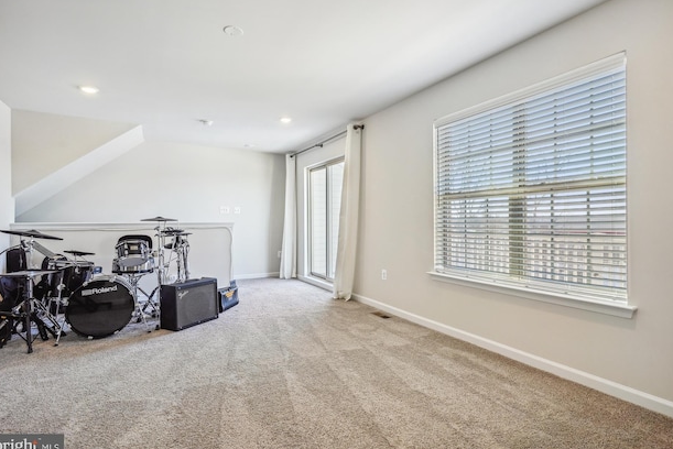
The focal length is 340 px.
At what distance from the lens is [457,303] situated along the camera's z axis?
2988mm

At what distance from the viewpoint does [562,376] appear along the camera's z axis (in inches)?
86.3

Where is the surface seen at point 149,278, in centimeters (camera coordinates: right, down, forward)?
(-233, 68, 420)

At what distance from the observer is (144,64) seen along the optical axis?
2.79 meters

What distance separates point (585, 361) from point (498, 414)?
78cm

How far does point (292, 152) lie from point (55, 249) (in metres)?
3.77

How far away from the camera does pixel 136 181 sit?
211 inches

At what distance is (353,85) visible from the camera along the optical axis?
3.25 meters

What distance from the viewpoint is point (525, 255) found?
2466 millimetres

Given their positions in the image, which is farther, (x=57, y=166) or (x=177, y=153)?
(x=177, y=153)

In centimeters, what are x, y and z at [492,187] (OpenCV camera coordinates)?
(127, -30, 269)

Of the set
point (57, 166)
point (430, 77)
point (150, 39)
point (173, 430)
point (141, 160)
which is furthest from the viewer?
point (141, 160)

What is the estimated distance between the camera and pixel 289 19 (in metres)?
2.19

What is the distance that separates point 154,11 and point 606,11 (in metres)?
2.74

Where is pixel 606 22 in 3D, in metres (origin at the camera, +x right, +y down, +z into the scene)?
(1.62, -1.21, 1.98)

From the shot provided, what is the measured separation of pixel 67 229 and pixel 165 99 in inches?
72.8

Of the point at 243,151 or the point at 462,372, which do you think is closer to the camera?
the point at 462,372

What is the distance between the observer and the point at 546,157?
2.30 meters

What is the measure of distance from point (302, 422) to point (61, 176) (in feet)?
14.9

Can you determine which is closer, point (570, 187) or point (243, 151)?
point (570, 187)

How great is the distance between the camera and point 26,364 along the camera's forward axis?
8.14 ft

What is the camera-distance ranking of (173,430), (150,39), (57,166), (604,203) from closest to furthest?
(173,430) < (604,203) < (150,39) < (57,166)

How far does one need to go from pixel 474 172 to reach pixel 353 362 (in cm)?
185
